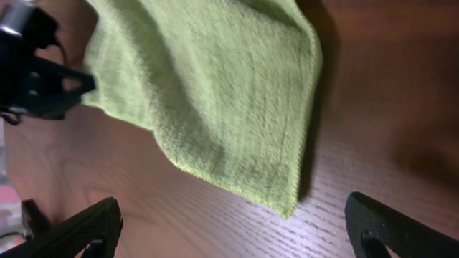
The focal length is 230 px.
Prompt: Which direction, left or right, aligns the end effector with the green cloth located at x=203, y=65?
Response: Left.

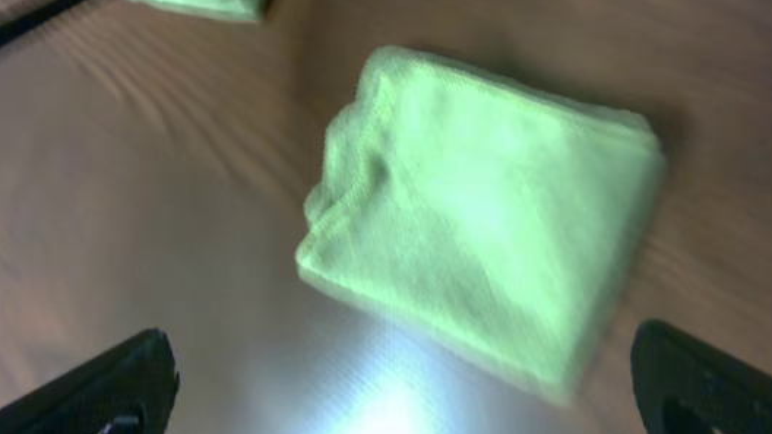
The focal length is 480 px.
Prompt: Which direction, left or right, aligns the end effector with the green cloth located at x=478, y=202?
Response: Right.

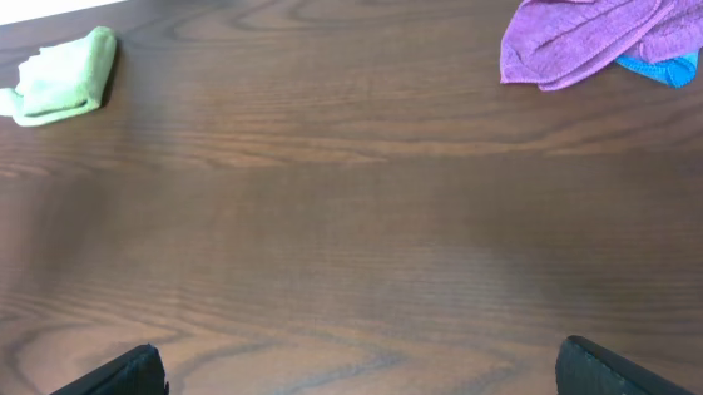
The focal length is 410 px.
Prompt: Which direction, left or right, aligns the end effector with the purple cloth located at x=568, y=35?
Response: Right.

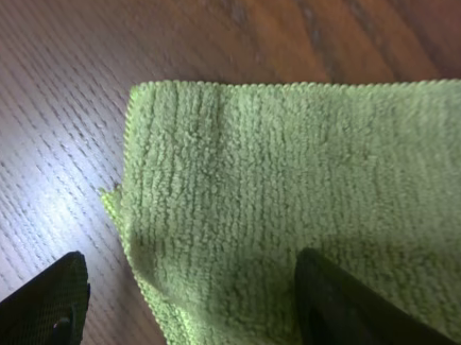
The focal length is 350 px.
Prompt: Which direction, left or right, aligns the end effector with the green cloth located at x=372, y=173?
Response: Right.

